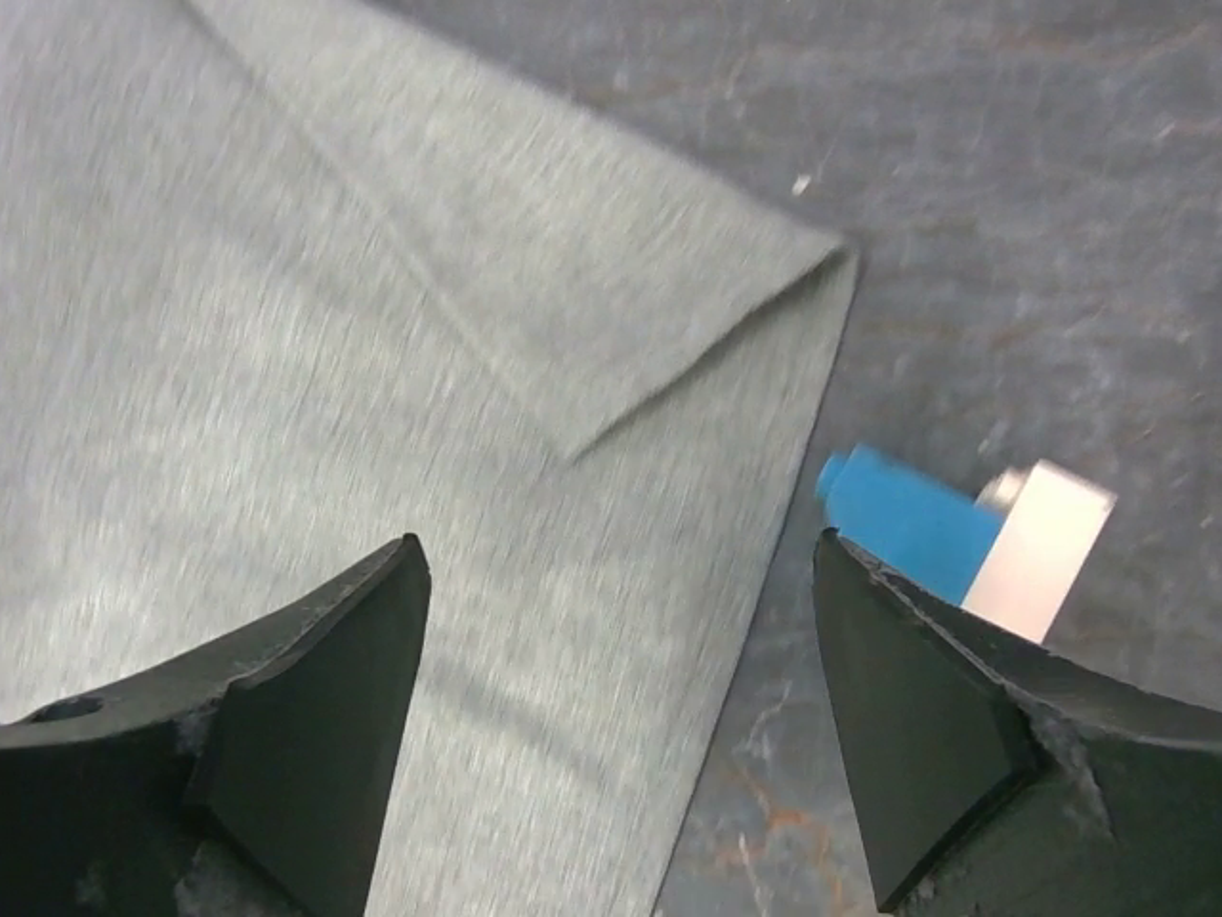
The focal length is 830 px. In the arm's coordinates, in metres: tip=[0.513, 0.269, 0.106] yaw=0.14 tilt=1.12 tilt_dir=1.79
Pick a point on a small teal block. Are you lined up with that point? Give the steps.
Small teal block: pixel (898, 514)
Where the gripper would land, going straight down: (674, 590)
Gap right in the picture: about 0.059 m
Gap up in the picture: about 0.015 m
Picture right, in the arm's axes = (cos(yaw), sin(yaw)) = (cos(0.14), sin(0.14)) = (0.990, 0.140)
Picture up, in the arm's axes = (-sin(yaw), cos(yaw)) = (-0.140, 0.990)
Move = gap right * picture right + gap up * picture up = 0.059 * (0.990, 0.140) + 0.015 * (-0.140, 0.990) = (0.056, 0.023) m
New position = tip + move = (0.513, 0.269) + (0.056, 0.023) = (0.569, 0.292) m
Length of the move = sqrt(0.056^2 + 0.023^2) = 0.061 m
Lined up (within 0.02 m)? 0.061 >= 0.02, so no
